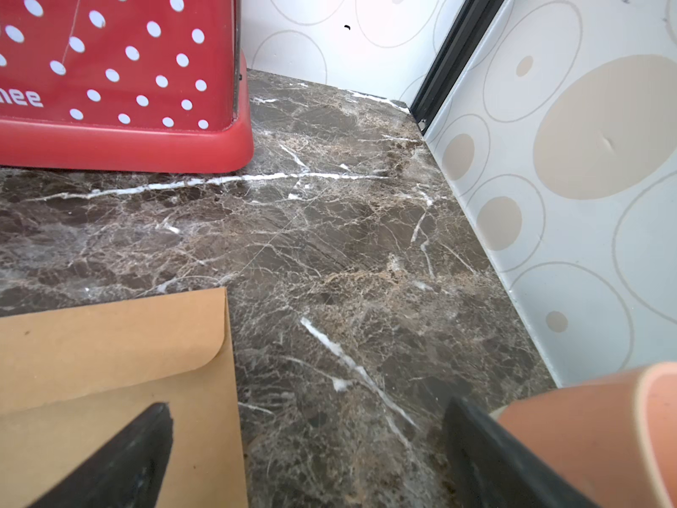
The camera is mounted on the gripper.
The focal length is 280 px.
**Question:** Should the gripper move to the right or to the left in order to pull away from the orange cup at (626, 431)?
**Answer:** Left.

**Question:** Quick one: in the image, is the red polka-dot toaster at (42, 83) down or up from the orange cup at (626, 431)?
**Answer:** Up.

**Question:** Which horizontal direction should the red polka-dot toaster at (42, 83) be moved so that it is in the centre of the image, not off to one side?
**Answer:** Right.

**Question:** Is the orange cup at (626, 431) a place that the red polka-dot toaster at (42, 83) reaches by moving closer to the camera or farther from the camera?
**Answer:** Closer.

